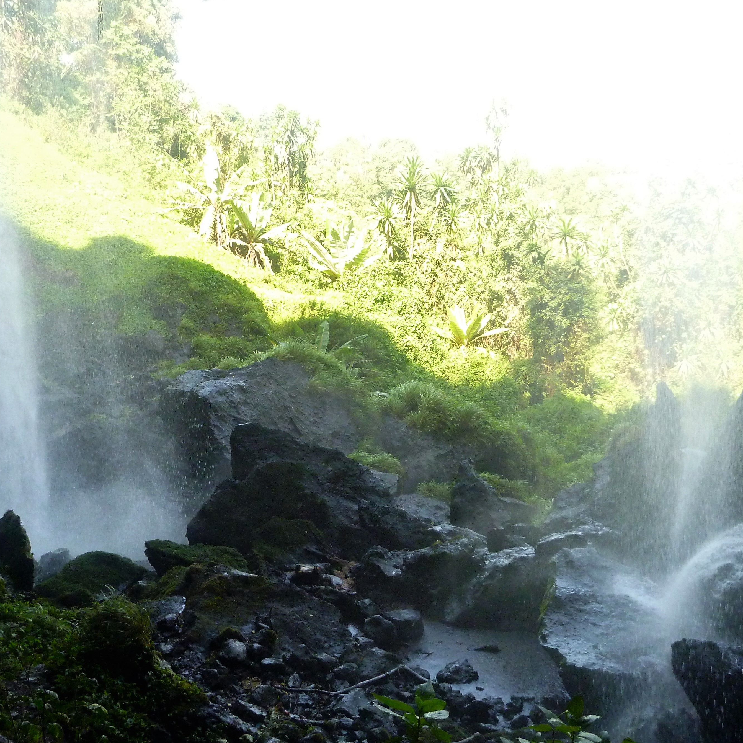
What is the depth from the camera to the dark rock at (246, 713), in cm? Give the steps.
Edges: (230, 705), (266, 718)
Real span across the line of sight ≈ 25.4 cm
Apparent span = √((266 − 230)² + (718 − 705)²) = 38 px
Focal length ≈ 780 px
Depth = focal length × real span ÷ apparent span = 780 × 25.4 ÷ 38 = 521.4 cm
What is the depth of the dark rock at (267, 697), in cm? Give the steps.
Edges: (249, 695), (281, 694)
Real span across the line of sight ≈ 23.4 cm
Apparent span = √((281 − 249)² + (695 − 694)²) = 32 px
Depth = focal length × real span ÷ apparent span = 780 × 23.4 ÷ 32 = 570.4 cm
